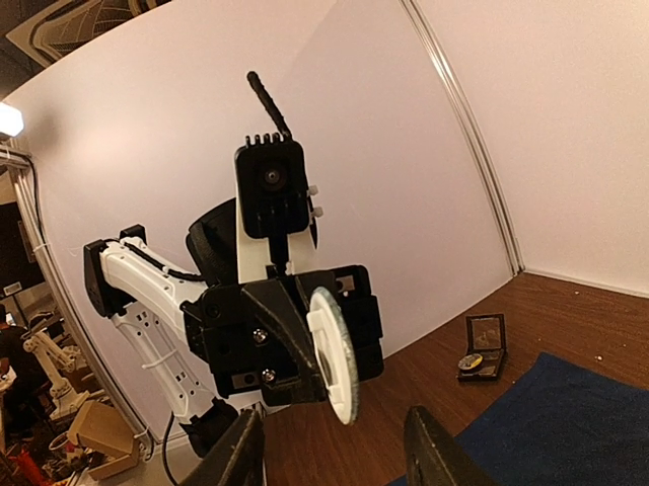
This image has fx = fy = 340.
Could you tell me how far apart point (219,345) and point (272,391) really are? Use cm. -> ~4.4 centimetres
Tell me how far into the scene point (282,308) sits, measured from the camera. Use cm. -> ~15.0 centimetres
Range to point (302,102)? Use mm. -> ~685 millimetres
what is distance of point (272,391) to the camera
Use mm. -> ~157 millimetres
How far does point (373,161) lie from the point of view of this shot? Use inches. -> ~28.6 inches
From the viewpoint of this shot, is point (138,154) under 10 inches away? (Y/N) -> N
